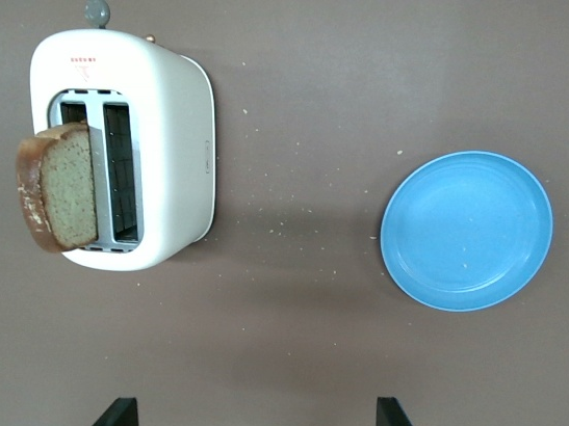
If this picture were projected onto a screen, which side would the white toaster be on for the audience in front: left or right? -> left
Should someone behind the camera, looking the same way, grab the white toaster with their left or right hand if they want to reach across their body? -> right
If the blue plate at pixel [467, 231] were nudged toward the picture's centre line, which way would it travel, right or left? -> left
